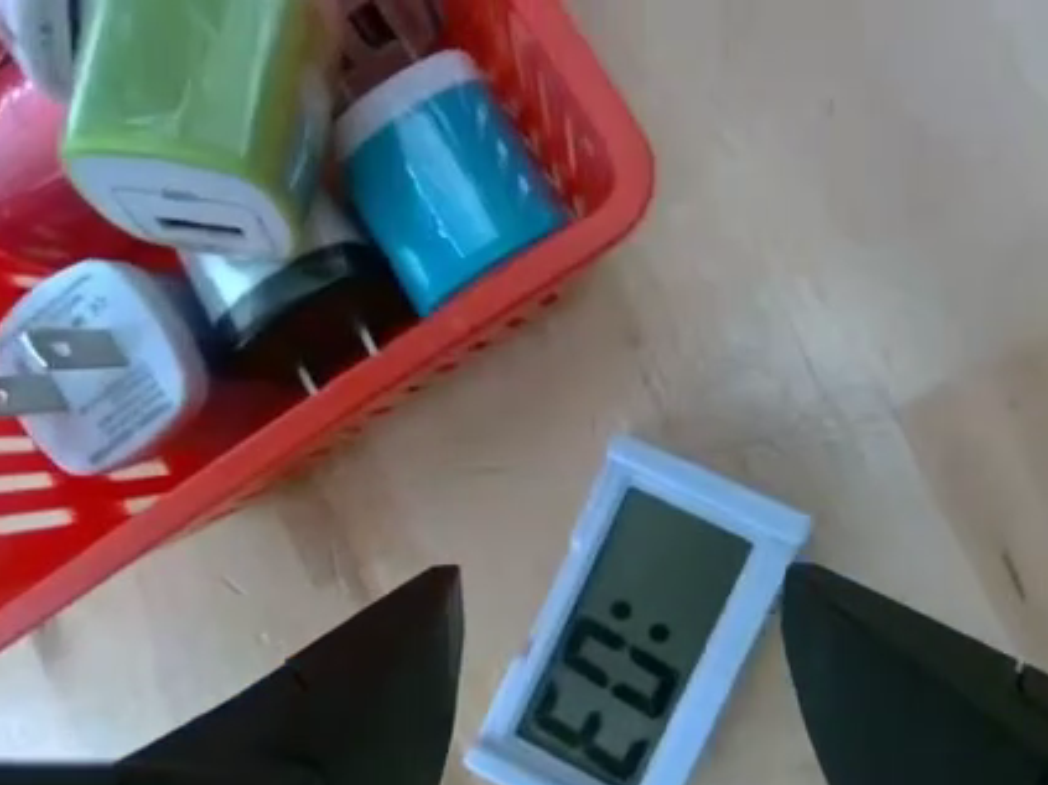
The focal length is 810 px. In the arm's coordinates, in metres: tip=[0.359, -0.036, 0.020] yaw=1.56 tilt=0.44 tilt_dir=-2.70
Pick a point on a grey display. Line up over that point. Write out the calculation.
Grey display: pixel (672, 560)
Going straight down, the gripper lands at: (640, 581)
Error right in the picture ≈ 0.005 m
Error up in the picture ≈ 0.003 m
Picture right, in the arm's axes = (cos(yaw), sin(yaw)) = (cos(1.56), sin(1.56)) = (0.011, 1.000)
Picture up, in the arm's axes = (-sin(yaw), cos(yaw)) = (-1.000, 0.011)
Move = error right × picture right + error up × picture up = 0.005 × (0.011, 1.000) + 0.003 × (-1.000, 0.011) = (-0.003, 0.005) m
New position = tip + move = (0.359, -0.036) + (-0.003, 0.005) = (0.356, -0.031) m
Distance to move = √((-0.003)² + 0.005²) = 0.006 m
Lined up to begin with (within 0.02 m)? 0.006 < 0.02, so yes
